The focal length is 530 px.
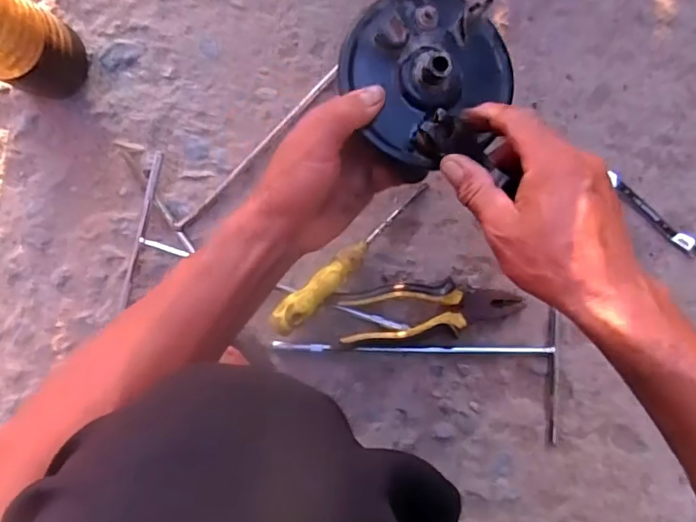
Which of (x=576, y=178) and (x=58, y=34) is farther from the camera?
(x=58, y=34)

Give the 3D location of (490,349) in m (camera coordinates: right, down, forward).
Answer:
(0.149, 0.092, 0.554)

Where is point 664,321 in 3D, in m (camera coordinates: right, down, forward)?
(0.171, 0.033, 0.287)

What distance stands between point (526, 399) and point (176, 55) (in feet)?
1.648

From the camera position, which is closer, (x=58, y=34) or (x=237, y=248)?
(x=237, y=248)

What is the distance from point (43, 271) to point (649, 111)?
640mm

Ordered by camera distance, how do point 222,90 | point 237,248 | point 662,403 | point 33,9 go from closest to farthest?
point 662,403
point 237,248
point 33,9
point 222,90

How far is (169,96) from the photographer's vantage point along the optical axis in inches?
21.06

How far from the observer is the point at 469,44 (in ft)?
1.242

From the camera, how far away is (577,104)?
1.752ft

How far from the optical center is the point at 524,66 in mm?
536

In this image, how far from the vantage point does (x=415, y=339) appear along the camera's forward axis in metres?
0.518

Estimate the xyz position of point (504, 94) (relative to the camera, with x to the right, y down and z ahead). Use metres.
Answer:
(0.114, -0.122, 0.389)

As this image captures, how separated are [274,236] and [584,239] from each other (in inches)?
7.93

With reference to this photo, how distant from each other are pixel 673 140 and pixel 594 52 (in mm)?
119

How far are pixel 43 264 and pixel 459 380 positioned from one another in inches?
17.75

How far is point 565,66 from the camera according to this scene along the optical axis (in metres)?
0.534

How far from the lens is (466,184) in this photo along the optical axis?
0.340 meters

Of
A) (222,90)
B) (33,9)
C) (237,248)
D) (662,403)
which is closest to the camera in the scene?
(662,403)

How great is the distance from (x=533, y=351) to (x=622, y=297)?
0.873ft

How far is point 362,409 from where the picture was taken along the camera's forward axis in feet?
1.865

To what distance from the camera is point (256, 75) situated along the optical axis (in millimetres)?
521

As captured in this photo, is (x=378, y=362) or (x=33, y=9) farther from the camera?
(x=378, y=362)
